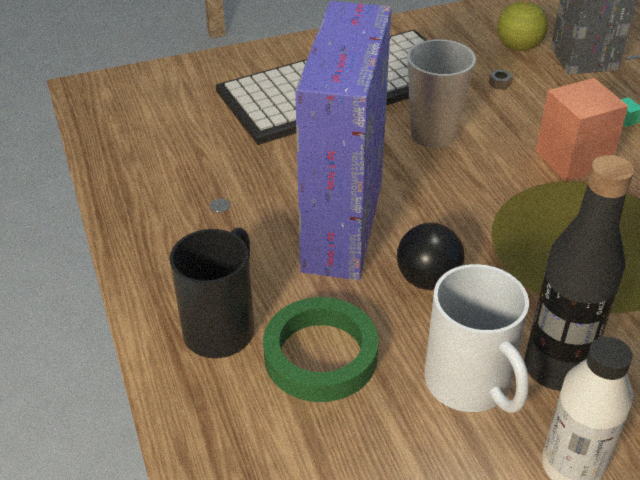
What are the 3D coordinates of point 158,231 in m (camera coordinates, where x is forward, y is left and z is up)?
(0.945, 0.174, 0.009)

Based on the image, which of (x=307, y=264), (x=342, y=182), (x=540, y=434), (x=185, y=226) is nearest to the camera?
(x=540, y=434)

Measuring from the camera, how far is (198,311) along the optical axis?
775 millimetres

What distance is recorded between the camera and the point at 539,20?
1169mm

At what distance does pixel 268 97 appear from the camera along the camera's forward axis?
1.11 m

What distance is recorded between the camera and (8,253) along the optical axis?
6.549 feet

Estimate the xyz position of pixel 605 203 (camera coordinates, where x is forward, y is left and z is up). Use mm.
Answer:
(657, -214, 27)

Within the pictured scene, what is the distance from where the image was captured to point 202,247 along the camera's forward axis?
0.81 m

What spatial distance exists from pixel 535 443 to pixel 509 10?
65.0 cm

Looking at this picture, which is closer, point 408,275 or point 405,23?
point 408,275

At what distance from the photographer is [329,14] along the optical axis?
84.2 cm

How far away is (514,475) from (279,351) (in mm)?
228

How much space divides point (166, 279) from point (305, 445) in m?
0.24

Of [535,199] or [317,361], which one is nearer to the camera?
[317,361]

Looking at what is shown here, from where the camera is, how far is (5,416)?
1669 millimetres

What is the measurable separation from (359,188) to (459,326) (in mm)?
173

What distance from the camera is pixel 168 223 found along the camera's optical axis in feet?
3.13

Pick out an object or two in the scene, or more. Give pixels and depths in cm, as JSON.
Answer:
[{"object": "box", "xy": [579, 127], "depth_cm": 95.1}, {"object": "nut", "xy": [500, 79], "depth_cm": 113.5}]
